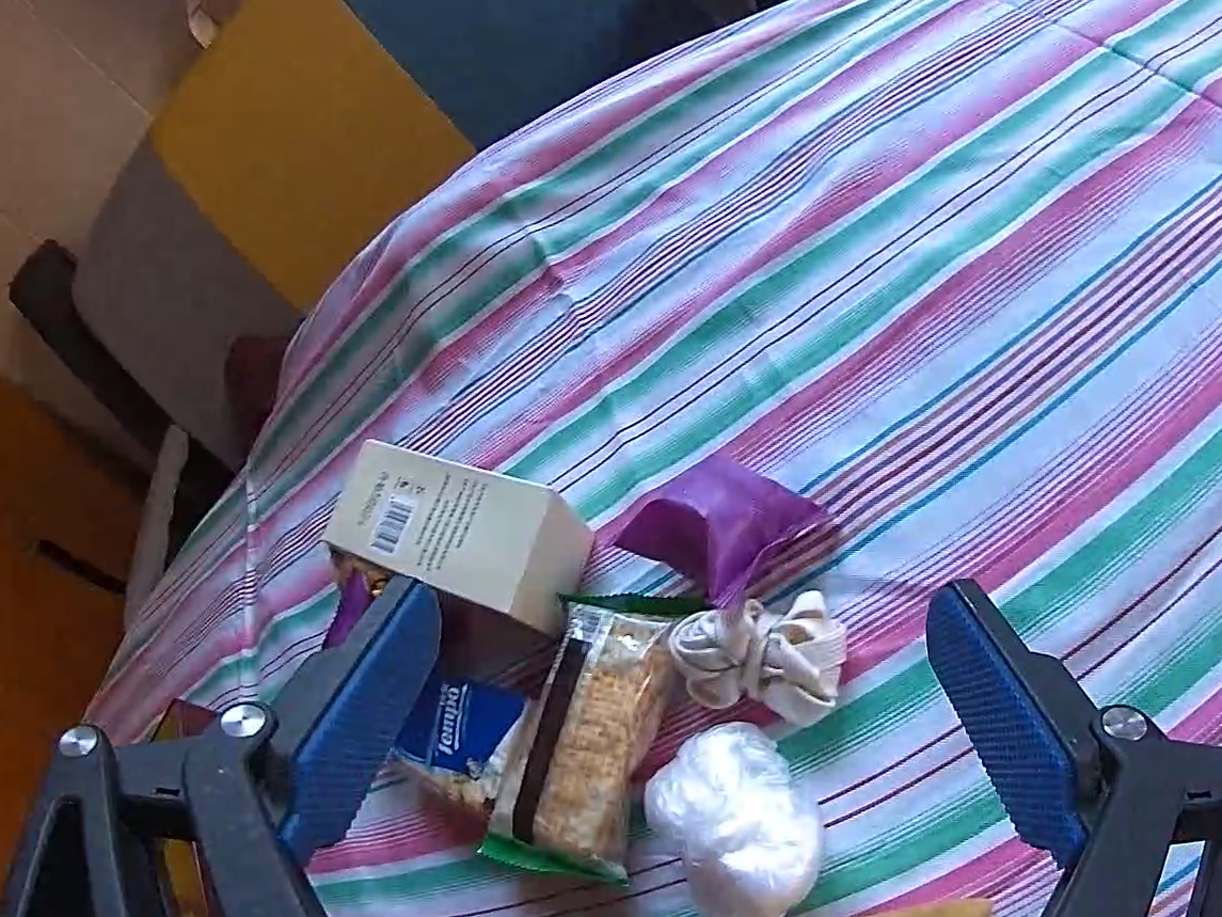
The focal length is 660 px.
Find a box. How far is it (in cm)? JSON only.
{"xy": [493, 540], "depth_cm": 22.3}
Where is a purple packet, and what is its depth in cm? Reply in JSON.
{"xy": [713, 521], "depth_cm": 19.9}
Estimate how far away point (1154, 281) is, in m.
0.192
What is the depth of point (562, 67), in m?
0.783
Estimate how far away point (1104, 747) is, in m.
0.060
